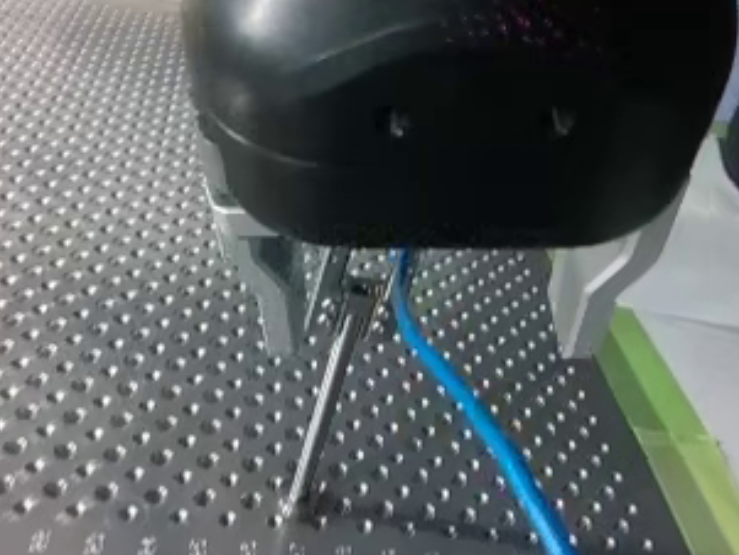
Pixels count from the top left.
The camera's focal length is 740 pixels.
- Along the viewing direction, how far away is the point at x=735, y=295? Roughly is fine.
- 23 inches
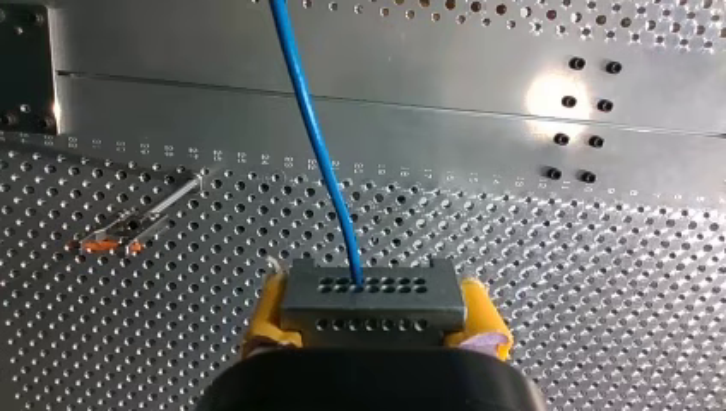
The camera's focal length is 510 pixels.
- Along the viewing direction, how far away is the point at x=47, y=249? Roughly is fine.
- 18 inches
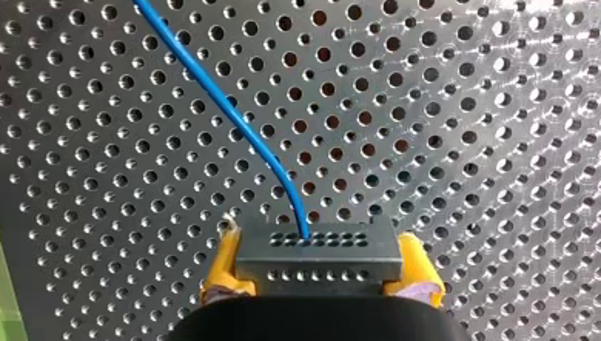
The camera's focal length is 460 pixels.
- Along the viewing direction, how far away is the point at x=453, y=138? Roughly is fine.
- 11 inches
